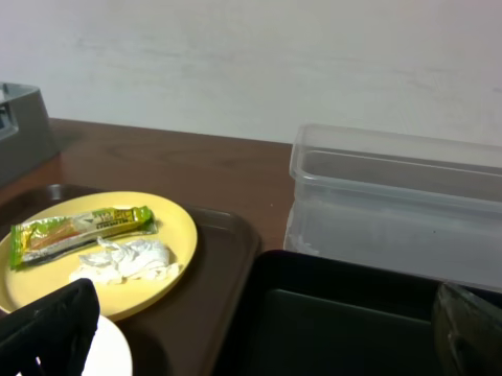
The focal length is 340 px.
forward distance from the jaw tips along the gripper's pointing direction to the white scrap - 187 mm
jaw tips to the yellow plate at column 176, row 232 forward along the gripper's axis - 245 mm
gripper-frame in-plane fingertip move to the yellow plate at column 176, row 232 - Left: 94 mm; down: 129 mm
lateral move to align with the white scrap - Left: 125 mm
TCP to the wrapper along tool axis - 219 mm
